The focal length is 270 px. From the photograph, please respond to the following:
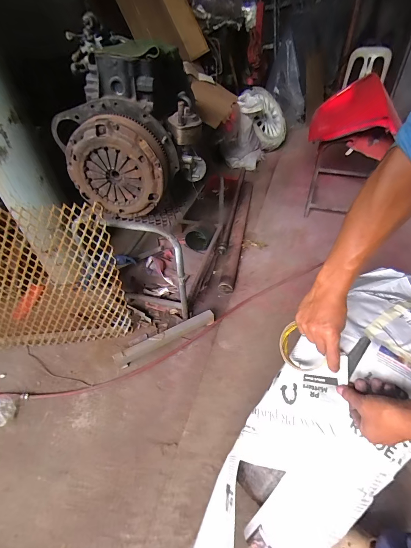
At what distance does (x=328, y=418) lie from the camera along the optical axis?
0.434 metres

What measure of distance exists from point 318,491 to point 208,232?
1.455 meters

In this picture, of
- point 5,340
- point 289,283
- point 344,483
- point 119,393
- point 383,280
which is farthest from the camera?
point 289,283

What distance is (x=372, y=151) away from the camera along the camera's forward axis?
1.562m

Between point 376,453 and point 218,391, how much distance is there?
2.298 ft

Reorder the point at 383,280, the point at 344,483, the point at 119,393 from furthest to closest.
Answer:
the point at 119,393 → the point at 383,280 → the point at 344,483

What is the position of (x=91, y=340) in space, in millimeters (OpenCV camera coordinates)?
(-520, 302, 1246)

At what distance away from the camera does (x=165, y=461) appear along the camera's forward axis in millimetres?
886

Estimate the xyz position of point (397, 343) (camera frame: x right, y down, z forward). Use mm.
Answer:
(331, 120, 470)

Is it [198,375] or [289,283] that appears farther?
[289,283]

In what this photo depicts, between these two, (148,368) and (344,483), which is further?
(148,368)

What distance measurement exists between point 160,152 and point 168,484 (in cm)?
100.5

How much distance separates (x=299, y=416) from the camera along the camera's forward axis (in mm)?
456

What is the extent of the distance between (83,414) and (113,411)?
0.363 feet

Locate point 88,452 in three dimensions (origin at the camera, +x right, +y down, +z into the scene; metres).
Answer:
(-0.399, 0.608, 0.928)

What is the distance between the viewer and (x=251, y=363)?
3.669ft

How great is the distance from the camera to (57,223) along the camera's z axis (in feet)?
2.963

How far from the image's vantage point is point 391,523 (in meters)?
0.770

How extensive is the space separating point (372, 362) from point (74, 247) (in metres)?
0.938

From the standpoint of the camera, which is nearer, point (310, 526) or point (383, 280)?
point (310, 526)

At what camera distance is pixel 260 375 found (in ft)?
3.531

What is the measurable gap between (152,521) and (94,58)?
4.277 ft

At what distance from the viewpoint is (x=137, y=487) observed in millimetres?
840
